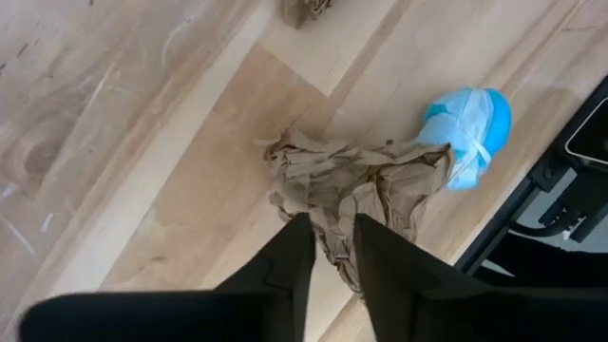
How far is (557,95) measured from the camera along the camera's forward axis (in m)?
0.19

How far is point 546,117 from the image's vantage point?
0.625 ft

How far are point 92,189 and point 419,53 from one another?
17.5 cm

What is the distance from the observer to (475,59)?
169 millimetres

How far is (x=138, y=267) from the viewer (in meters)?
0.16

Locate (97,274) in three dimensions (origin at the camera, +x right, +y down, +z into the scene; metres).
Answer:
(-0.106, 0.051, 0.155)

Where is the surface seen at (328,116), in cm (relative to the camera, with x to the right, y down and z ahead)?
(1.1, -3.0, 15.9)

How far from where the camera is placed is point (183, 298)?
0.112 ft

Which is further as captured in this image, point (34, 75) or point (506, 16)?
point (506, 16)

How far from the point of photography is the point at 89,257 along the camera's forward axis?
0.15 meters

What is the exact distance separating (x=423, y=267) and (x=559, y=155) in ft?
0.61

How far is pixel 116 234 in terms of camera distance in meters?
0.15

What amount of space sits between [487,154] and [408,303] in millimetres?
121

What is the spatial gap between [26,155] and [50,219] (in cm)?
3.1

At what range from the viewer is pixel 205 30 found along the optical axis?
0.444 ft

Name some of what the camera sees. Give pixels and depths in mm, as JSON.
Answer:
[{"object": "crumpled brown paper scrap", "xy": [347, 180], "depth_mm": 138}, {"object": "blue wad", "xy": [471, 133], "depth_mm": 146}]

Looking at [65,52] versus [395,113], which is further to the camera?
[395,113]
